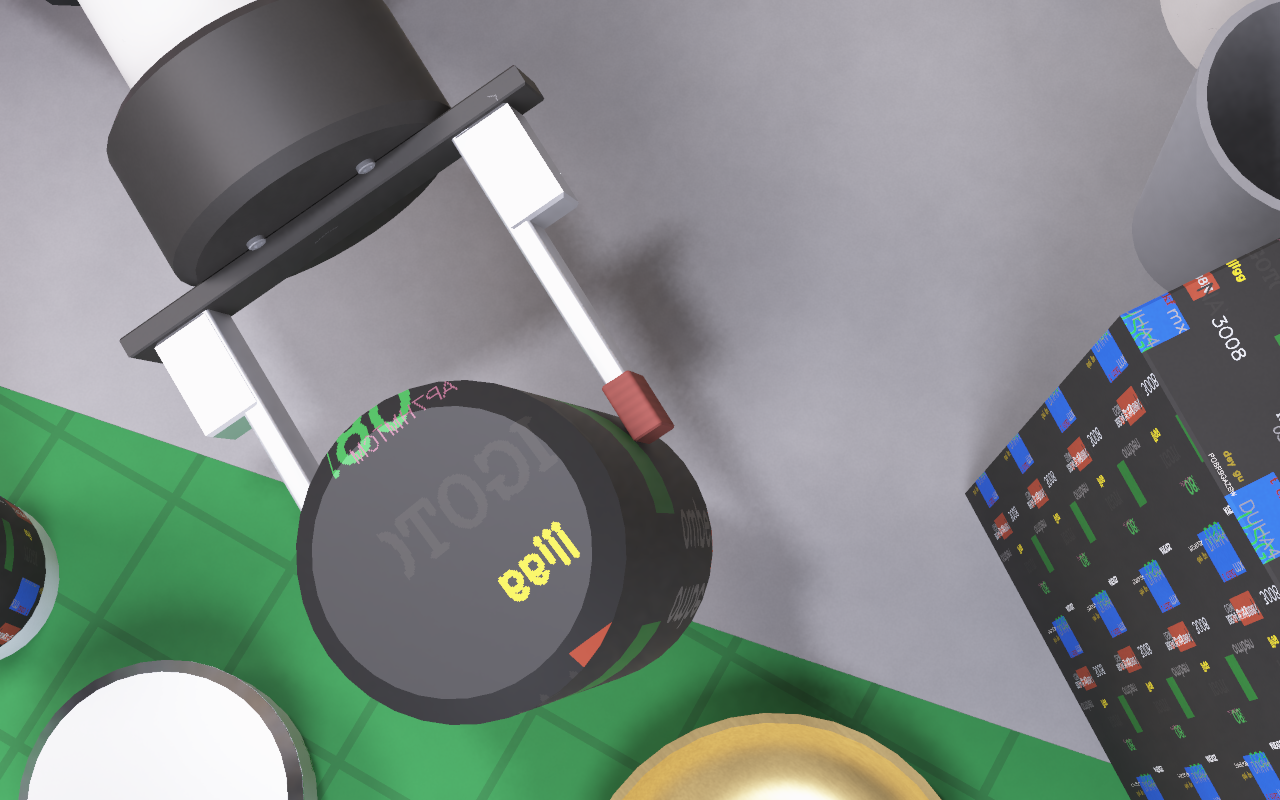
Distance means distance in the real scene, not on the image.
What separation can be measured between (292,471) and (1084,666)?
0.252 m

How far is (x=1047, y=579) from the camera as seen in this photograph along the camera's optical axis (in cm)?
57.9

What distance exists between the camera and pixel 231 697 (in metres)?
0.576

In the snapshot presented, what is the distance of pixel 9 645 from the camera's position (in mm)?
604

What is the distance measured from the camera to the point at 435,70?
26.05 inches

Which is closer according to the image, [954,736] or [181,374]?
[181,374]

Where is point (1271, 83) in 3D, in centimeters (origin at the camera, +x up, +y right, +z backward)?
(9.8, 19.5, -59.4)

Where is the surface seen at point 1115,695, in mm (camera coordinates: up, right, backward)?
(-87, 140, -566)

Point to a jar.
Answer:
(497, 551)

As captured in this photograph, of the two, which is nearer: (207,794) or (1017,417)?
(207,794)

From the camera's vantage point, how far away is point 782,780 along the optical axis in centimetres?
59.8

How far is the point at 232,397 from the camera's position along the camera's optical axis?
48.5 centimetres

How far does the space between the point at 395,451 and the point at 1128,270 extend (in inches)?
12.70

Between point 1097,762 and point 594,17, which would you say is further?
point 594,17

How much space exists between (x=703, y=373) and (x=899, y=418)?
0.066 m

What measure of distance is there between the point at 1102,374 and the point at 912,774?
0.583 feet

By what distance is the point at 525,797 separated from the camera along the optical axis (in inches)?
23.78

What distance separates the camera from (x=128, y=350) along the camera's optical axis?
0.490m
